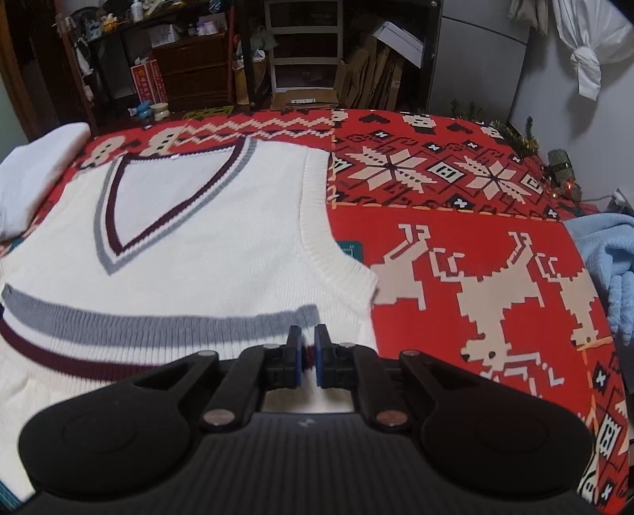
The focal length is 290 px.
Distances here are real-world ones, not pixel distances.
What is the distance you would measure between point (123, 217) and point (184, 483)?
289 millimetres

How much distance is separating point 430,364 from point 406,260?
0.476ft

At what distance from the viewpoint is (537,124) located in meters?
1.04

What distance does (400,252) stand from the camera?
0.22m

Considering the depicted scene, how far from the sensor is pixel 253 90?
139.0cm

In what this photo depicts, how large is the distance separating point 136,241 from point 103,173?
0.17 metres

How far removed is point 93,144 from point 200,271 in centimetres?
42.5

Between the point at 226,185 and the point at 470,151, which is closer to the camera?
the point at 226,185

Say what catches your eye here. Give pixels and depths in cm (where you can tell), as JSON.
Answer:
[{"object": "cream knit vest", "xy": [222, 246], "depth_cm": 22.3}, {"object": "folded pale sweatshirt", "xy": [36, 170]}, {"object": "red patterned blanket", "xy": [455, 238], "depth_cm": 22.7}, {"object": "light blue cloth", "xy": [606, 268]}, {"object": "green cutting mat", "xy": [353, 250], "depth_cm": 22.2}]

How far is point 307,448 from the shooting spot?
0.04 metres

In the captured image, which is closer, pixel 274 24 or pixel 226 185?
pixel 226 185

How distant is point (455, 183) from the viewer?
0.894 feet

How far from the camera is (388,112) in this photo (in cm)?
37.7

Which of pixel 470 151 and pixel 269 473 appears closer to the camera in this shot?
pixel 269 473

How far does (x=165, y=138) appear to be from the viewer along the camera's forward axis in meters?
0.37

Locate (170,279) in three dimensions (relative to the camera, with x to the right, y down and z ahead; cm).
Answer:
(-10.3, 1.3, 20.4)

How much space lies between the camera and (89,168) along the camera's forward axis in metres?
0.34

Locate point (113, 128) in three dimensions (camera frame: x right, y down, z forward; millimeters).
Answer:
(-1419, -981, 1638)
